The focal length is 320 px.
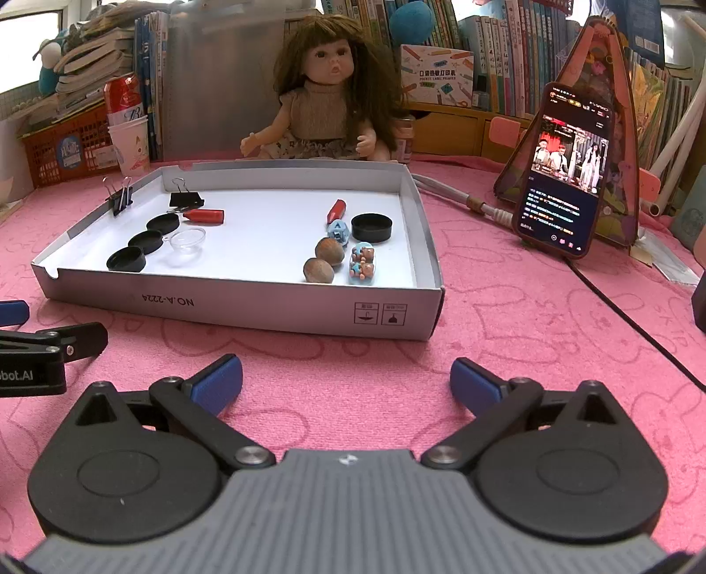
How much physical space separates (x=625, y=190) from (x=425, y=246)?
26.8cm

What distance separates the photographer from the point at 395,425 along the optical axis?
13.7cm

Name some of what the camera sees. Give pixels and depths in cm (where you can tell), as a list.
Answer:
- binder clip (185, 200): 30.2 cm
- shallow white cardboard tray (247, 304): 16.9 cm
- cable (618, 304)
- phone (564, 172): 24.6 cm
- doll (326, 88): 38.8 cm
- black cap (372, 226): 27.0 cm

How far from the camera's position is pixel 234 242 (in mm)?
262

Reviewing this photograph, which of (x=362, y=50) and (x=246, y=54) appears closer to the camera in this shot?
(x=362, y=50)

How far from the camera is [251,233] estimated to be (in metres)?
0.274

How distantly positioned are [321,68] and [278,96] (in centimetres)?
8.8

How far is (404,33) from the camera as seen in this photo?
1.333 ft

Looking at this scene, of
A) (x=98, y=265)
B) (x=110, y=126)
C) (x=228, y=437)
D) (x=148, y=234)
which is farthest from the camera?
(x=110, y=126)

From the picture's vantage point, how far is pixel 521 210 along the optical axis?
267mm

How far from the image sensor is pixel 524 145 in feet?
0.984

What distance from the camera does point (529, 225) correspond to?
26.4cm

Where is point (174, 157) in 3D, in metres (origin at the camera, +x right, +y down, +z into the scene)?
(-0.312, -0.221, 0.500)

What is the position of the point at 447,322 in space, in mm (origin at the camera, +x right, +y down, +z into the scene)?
(60, 25, 192)

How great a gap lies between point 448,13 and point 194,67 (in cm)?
45.2

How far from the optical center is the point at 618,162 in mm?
248

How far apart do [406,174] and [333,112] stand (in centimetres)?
16.0

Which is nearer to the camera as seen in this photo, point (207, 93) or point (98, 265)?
point (98, 265)
